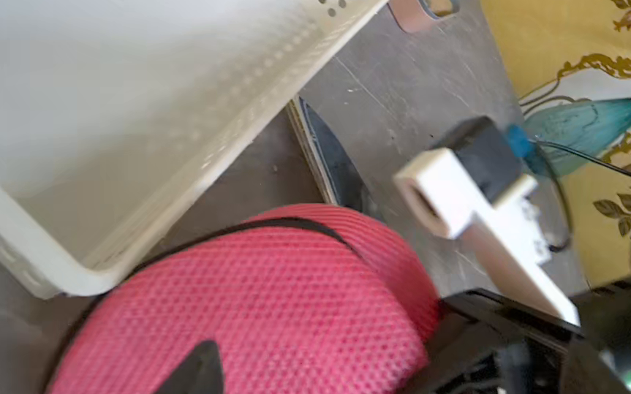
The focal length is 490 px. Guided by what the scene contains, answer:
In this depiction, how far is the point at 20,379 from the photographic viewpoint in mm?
274

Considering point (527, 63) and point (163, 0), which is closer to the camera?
point (163, 0)

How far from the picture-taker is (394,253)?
26.6 cm

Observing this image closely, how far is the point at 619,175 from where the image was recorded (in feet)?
2.31

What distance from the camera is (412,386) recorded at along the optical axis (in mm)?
208

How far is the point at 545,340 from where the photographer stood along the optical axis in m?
0.20

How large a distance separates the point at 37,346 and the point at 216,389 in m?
0.21

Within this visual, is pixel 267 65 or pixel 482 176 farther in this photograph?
pixel 267 65

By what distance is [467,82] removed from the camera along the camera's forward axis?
2.107 feet

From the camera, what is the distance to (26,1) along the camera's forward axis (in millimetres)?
310

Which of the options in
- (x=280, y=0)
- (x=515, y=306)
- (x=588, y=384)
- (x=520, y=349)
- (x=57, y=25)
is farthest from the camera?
(x=280, y=0)

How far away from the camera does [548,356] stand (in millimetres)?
197

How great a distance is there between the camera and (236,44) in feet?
1.32

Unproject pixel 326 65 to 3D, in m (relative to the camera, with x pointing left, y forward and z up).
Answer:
(-0.012, 0.468, 0.122)

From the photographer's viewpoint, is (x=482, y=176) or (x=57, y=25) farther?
(x=57, y=25)

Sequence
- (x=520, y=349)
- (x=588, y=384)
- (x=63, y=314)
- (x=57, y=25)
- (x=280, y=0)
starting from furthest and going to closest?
(x=280, y=0), (x=57, y=25), (x=63, y=314), (x=520, y=349), (x=588, y=384)

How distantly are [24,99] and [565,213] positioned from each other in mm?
685

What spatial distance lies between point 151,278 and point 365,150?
276 mm

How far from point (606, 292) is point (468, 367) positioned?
91 mm

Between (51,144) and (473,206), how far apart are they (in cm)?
23.7

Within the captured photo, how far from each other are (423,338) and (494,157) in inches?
3.41

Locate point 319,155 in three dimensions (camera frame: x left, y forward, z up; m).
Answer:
(-0.006, 0.408, 0.035)

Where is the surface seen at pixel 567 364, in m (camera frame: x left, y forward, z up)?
(-0.048, 0.094, -0.029)
